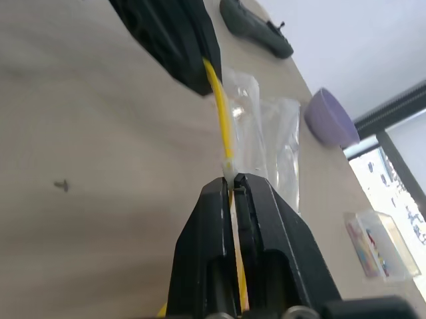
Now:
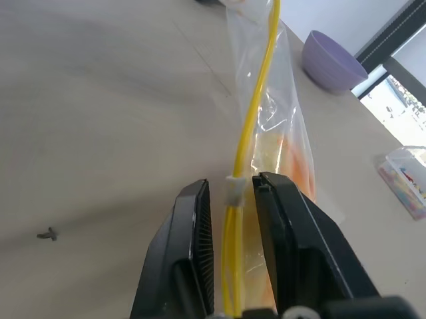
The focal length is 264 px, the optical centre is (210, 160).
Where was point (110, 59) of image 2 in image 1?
[146, 61]
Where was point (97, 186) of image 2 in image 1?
[110, 160]
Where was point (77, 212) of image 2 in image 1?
[89, 175]
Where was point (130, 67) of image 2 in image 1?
[161, 72]
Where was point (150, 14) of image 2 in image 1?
hidden
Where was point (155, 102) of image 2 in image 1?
[173, 107]
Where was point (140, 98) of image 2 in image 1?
[161, 100]
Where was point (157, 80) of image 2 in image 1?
[179, 89]
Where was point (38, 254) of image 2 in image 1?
[52, 198]
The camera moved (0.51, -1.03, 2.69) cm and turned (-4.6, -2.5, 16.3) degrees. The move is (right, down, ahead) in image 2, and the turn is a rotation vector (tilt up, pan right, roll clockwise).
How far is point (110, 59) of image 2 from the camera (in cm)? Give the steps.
Match in image 1: (146, 61)
Lens distortion: small
Corrected for the turn = (146, 61) rotated by (4.6, 2.5, -16.3) degrees = (128, 59)
Shift in x = 128 - 110 = 18 px
Pixels from centre = 128 - 210 = -82 px
Depth = (focal length * move right - pixels from centre * move ahead) / shift = (264 * 0.51 - (-82) * 2.69) / 18 = (134.64 - (-220.58)) / 18 = 355.22 / 18 = 19.7 cm
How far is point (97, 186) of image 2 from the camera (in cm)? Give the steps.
Match in image 1: (110, 160)
Lens distortion: small
Corrected for the turn = (110, 160) rotated by (4.6, 2.5, -16.3) degrees = (124, 165)
Shift in x = 124 - 97 = 27 px
Pixels from centre = 124 - 210 = -86 px
Depth = (focal length * move right - pixels from centre * move ahead) / shift = (264 * 0.51 - (-86) * 2.69) / 27 = (134.64 - (-231.34)) / 27 = 365.98 / 27 = 13.6 cm
